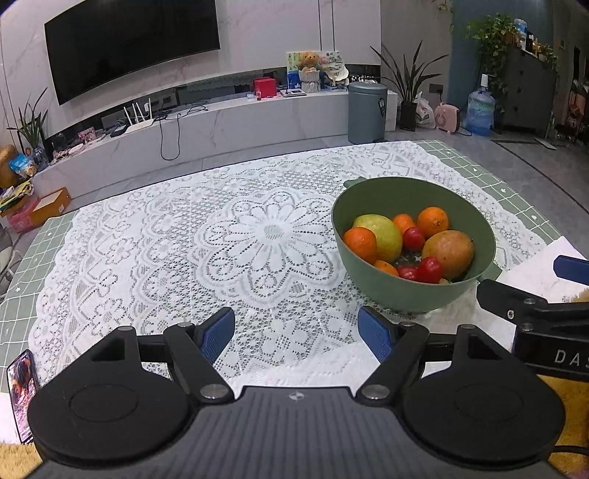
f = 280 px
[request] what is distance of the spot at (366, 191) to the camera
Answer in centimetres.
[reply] approx. 35.4 cm
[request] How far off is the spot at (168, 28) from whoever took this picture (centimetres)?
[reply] approx. 115.7 cm
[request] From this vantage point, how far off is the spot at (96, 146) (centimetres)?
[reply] approx. 136.9 cm
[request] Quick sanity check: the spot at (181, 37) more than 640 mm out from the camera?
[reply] yes
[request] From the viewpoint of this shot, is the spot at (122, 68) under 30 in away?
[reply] no
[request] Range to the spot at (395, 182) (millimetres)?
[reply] approx. 358 mm
